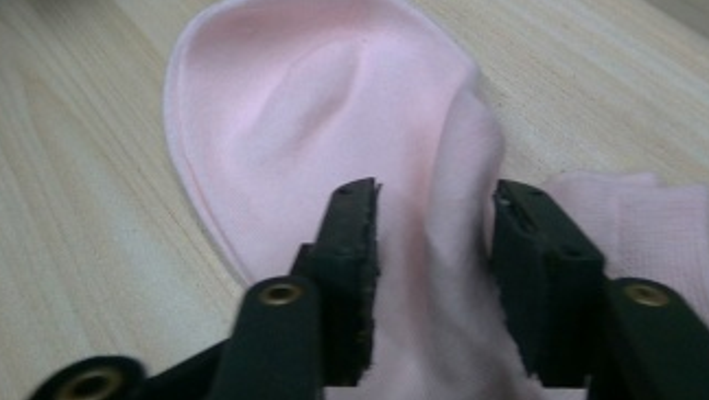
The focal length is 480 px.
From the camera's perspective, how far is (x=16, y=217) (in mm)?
150

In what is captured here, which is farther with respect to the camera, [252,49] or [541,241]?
[252,49]

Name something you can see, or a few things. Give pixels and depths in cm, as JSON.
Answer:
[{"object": "pink sock", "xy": [316, 114], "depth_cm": 12.1}]

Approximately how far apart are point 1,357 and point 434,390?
0.12m

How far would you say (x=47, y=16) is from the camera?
0.591 feet

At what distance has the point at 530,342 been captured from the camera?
0.07 meters

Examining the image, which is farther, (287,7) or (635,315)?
(287,7)

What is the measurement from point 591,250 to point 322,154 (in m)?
0.07

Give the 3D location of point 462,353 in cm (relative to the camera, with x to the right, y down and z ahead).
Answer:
(2.1, 2.9, 9.0)

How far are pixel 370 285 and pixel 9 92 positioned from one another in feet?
0.52

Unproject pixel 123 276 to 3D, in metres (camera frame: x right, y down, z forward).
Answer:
(-0.063, 0.021, 0.136)

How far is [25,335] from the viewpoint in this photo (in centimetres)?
13.5

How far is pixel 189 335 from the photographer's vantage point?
0.413 feet

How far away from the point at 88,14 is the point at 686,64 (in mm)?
196

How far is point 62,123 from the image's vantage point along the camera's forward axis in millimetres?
160

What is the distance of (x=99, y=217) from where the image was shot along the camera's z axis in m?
0.14

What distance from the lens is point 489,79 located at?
0.441 ft

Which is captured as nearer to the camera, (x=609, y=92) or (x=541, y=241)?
(x=541, y=241)
